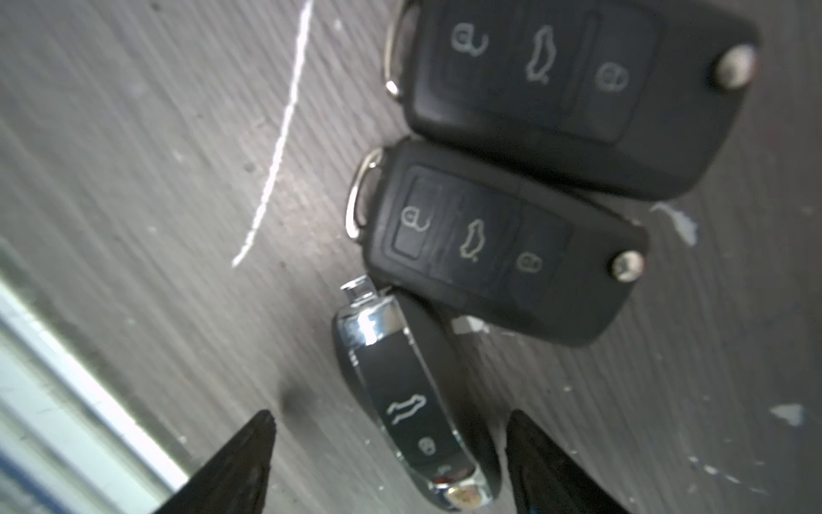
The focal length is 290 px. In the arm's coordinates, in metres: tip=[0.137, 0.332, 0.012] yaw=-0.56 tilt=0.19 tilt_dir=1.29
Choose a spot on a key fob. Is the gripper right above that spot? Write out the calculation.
Key fob: pixel (597, 93)
Spot straight below the gripper: (400, 418)
Gap right in the picture ≈ 0.036 m
Gap up in the picture ≈ 0.088 m
Picture right, in the arm's axes = (cos(yaw), sin(yaw)) = (cos(-0.56), sin(-0.56)) = (0.847, -0.531)
Picture up, in the arm's axes = (-sin(yaw), cos(yaw)) = (0.531, 0.847)
Move = gap right × picture right + gap up × picture up = 0.036 × (0.847, -0.531) + 0.088 × (0.531, 0.847) = (0.077, 0.055) m
Target = tip + move = (0.137, 0.332) + (0.077, 0.055) = (0.214, 0.387) m
Distance to move = √(0.077² + 0.055²) = 0.095 m
Lined up (within 0.02 m)? 0.095 ≥ 0.02, so no
